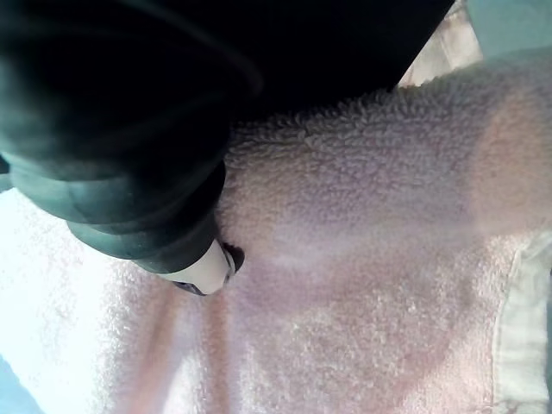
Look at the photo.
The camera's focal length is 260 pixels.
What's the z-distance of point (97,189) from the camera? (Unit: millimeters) I'd estimate 65 millimeters.
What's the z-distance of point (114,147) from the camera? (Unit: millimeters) I'd estimate 58 millimeters.
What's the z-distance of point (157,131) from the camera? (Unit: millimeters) I'd estimate 64 millimeters.
